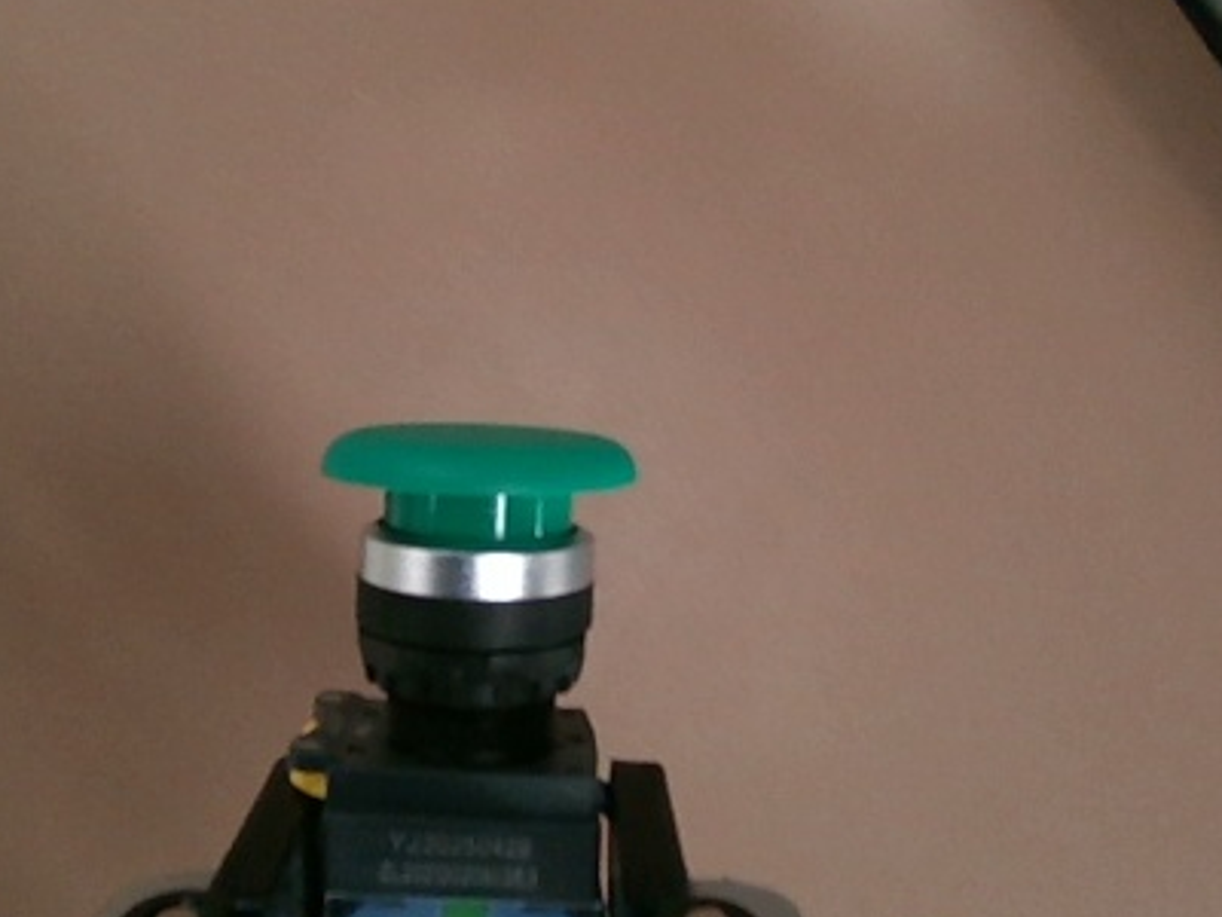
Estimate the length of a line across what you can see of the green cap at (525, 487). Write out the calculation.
Real size ≈ 3.0 cm
Edge pixels: (374, 487), (621, 487)
Apparent size = 621 - 374 = 247 px
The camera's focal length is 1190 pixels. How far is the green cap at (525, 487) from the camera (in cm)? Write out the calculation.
Distance = focal length * real size / apparent size = 1190 * 3.0 / 247 = 14.5 cm
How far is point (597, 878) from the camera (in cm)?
13.7
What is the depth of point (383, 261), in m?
0.414
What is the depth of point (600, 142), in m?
0.424
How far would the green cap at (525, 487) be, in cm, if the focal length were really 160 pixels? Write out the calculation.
Distance = focal length * real size / apparent size = 160 * 3.0 / 247 = 1.9 cm
